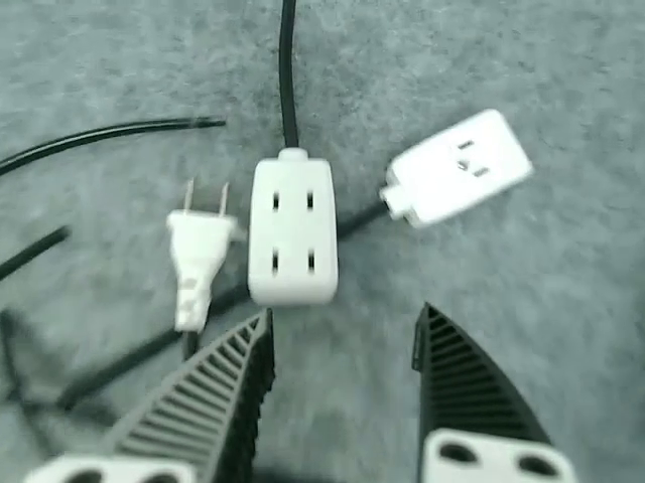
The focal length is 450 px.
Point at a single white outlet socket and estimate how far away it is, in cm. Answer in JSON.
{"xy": [459, 169], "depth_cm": 17.7}
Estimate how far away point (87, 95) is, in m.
0.178
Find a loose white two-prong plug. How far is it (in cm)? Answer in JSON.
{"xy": [197, 248], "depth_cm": 15.7}
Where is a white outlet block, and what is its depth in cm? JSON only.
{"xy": [292, 232], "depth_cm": 15.5}
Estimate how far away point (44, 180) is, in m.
0.168
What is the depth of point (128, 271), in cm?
16.5
